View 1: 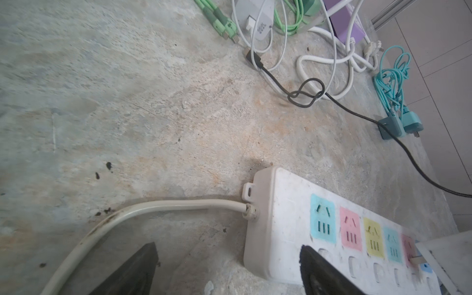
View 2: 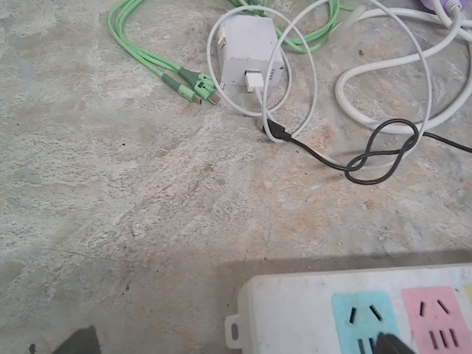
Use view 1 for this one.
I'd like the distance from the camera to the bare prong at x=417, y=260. About 208 mm from the camera.
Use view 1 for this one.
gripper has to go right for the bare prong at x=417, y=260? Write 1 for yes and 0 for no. 1
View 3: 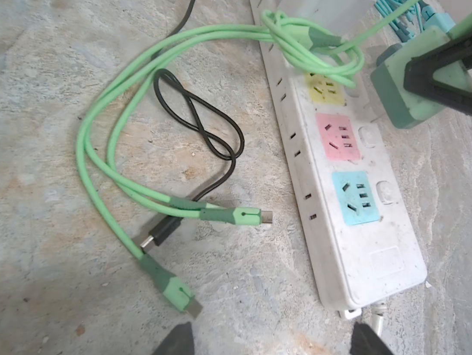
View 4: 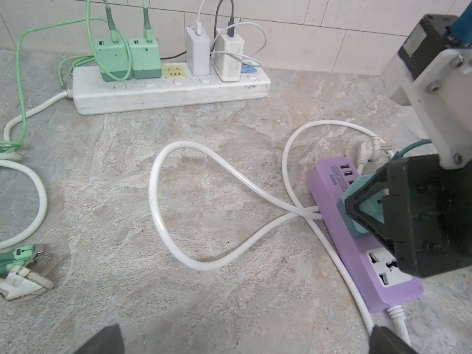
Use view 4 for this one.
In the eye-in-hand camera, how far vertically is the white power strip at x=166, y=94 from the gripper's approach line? Moving 32 mm up aligns it.
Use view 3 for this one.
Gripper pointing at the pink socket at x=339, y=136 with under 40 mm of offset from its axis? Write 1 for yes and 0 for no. 0
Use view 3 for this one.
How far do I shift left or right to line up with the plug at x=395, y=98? That's 80 mm right.
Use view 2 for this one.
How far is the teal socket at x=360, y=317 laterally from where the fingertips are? About 66 mm right.
